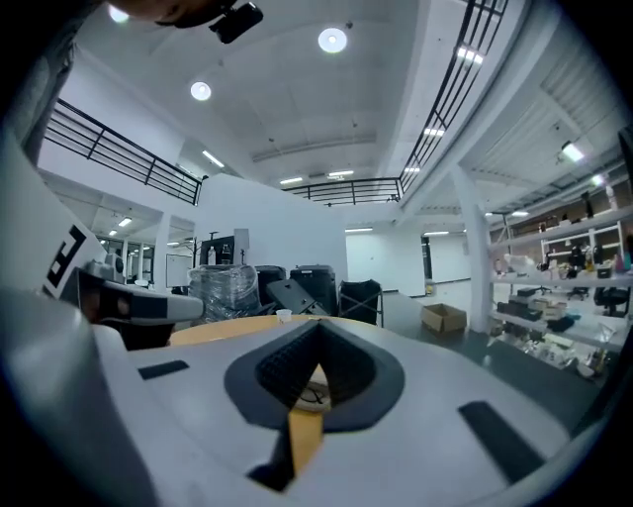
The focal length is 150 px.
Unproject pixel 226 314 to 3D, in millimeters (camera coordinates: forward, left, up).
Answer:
(1180, 846, -614)

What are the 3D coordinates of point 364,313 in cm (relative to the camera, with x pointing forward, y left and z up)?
(158.1, -53.0, -74.9)

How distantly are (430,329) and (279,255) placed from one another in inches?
106.52

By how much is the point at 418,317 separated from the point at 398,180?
3708 millimetres

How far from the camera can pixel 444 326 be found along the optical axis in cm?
141.2

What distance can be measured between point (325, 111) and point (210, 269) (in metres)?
4.812

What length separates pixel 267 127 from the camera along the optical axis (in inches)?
153.85

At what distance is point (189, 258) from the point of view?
3.379 meters

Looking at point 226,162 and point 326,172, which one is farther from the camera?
point 326,172

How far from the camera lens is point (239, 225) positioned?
2.944 m

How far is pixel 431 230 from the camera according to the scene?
4.228 metres

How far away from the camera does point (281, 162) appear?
18.280ft

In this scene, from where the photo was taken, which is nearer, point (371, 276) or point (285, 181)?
point (371, 276)

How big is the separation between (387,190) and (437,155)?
2258mm

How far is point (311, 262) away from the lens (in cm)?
257.1

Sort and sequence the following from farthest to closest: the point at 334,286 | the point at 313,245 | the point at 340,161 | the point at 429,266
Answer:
the point at 340,161 > the point at 429,266 > the point at 313,245 > the point at 334,286

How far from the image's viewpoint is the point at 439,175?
6.199ft

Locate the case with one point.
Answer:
(315,392)
